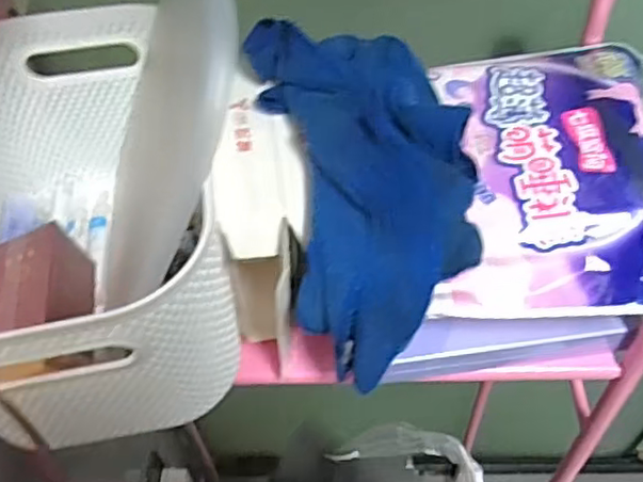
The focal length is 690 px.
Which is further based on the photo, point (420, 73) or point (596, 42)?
point (596, 42)

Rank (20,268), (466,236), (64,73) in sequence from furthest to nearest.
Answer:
(64,73)
(20,268)
(466,236)

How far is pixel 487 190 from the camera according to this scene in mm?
428

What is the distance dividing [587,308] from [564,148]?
0.350ft

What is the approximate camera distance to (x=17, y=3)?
1.696ft

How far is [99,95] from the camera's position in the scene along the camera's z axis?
0.520m

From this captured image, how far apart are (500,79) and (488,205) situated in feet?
0.375

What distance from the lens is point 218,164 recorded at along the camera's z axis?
42.4 centimetres

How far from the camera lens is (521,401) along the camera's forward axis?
1.167m

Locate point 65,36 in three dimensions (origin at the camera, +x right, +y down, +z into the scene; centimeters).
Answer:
(-17.8, -14.2, 48.2)

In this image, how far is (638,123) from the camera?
44.3 centimetres

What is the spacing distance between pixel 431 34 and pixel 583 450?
15.32 inches

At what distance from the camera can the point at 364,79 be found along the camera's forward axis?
0.432m

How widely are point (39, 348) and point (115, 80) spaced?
0.252m

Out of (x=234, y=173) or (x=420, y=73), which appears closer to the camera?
(x=234, y=173)

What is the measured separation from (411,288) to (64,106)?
304 millimetres

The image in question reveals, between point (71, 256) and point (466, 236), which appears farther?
point (71, 256)

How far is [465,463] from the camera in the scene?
0.463 m

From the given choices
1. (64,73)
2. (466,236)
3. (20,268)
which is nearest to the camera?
(466,236)

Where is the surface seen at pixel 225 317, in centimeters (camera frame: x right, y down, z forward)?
(-5.8, 4.6, 41.5)

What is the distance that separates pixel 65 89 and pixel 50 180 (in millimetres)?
81

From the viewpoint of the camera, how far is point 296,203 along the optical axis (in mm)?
407

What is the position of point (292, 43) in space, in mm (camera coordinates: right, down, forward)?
(-18, -125, 435)
